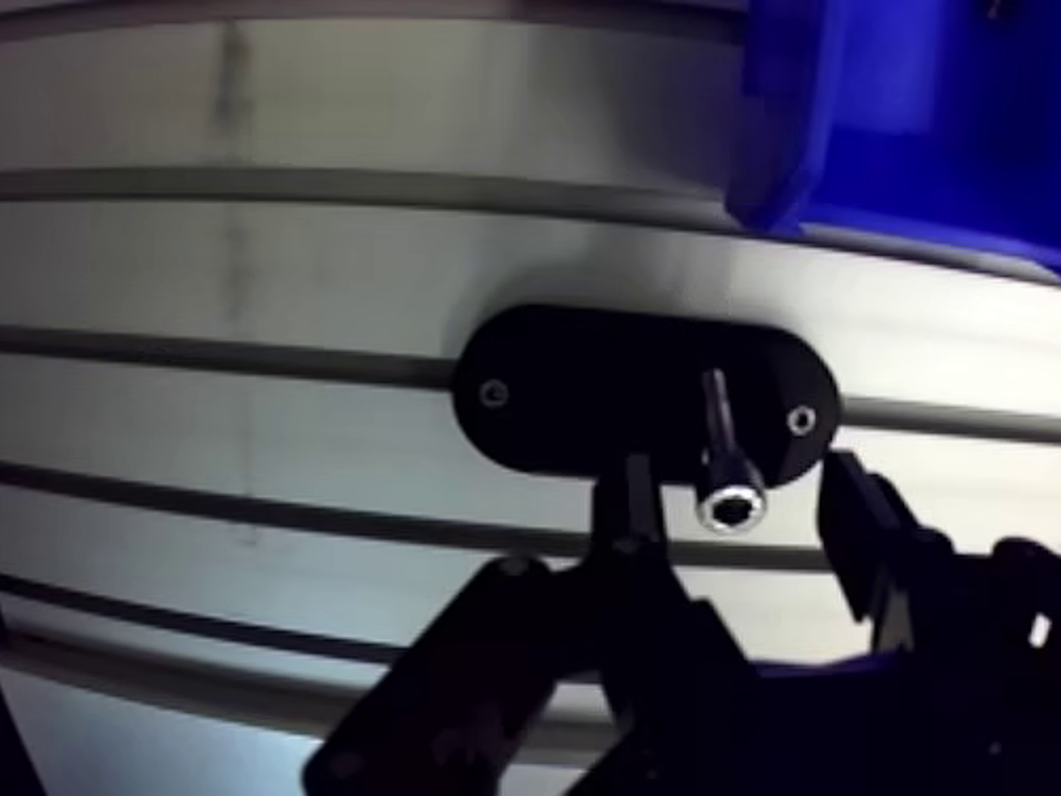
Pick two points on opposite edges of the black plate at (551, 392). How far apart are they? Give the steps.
Physical span: about 10.5 cm
Edge pixels: (449, 380), (840, 415)
Apparent span = sqrt((840 - 449)^2 + (415 - 380)^2) = 393 px
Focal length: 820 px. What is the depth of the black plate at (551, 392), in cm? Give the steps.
Distance = focal length * physical span / apparent span = 820 * 10.5 / 393 = 21.9 cm
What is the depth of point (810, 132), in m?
0.130
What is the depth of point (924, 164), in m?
0.189
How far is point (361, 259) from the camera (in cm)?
20.8
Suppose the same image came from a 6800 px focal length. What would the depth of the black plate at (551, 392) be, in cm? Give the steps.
Distance = focal length * physical span / apparent span = 6800 * 10.5 / 393 = 181.7 cm
